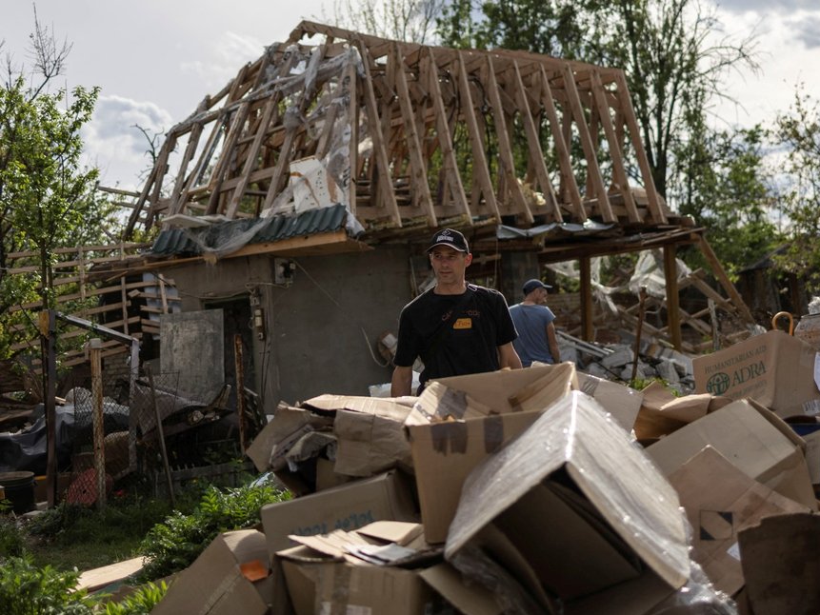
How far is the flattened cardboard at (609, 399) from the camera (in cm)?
447.3
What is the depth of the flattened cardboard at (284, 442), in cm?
413.3
